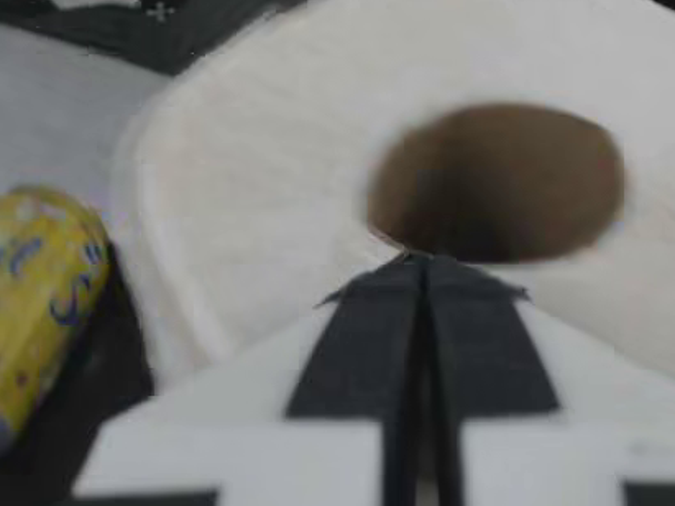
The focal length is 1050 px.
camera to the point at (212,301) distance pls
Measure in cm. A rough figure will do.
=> 17 cm
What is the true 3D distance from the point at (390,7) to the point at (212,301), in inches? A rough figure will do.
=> 3 in
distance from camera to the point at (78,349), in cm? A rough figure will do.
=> 48 cm
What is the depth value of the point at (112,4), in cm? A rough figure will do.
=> 63 cm
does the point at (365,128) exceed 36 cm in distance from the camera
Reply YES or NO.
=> NO
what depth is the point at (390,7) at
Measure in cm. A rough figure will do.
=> 22 cm
